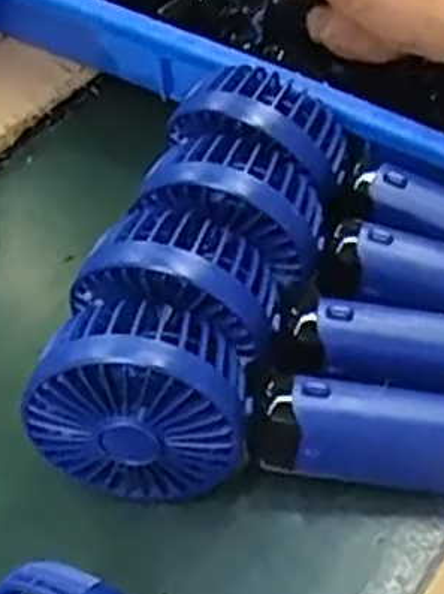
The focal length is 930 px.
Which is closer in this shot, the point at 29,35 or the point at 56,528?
the point at 56,528

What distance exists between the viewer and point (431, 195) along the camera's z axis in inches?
17.05

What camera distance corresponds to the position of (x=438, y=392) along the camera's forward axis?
0.387 metres

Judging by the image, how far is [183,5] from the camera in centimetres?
52.1

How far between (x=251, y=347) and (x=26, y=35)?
10.77 inches

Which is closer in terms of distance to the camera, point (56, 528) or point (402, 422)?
point (402, 422)

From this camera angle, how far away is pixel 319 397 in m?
0.372

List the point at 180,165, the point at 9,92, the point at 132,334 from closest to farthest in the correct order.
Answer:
the point at 132,334, the point at 180,165, the point at 9,92

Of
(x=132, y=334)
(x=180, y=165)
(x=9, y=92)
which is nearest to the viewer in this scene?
(x=132, y=334)

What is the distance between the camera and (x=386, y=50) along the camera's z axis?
0.441m

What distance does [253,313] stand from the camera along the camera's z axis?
389 mm

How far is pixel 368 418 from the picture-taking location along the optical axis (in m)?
0.369

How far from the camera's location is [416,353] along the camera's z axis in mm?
391

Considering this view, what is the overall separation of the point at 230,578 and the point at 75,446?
0.276 feet

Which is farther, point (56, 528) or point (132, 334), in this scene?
point (56, 528)

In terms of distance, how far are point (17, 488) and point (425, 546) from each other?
18.0 cm

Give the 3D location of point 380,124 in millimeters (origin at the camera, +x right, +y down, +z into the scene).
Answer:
(76, -82, 438)

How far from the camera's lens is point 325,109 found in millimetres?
442

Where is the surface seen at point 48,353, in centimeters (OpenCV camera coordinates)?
(-6.8, 2.2, 37.6)

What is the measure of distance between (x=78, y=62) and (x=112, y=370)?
259 mm

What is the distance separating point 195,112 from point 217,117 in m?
0.011

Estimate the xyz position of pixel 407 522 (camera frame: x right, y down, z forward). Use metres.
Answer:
(0.078, 0.095, 0.396)

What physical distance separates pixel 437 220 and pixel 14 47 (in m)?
0.290
